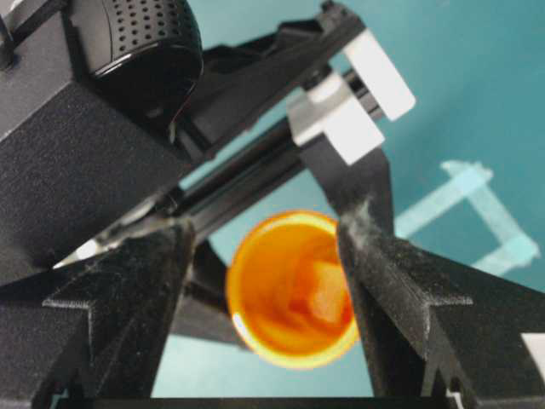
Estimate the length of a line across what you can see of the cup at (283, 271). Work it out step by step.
Real size ~ 5.4 cm
Edges: (272, 216), (303, 368)
Size in the image = sqrt((303 - 272)**2 + (368 - 216)**2) = 155 px
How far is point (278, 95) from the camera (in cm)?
16.2
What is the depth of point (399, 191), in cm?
29.1
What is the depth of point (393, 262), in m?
0.114
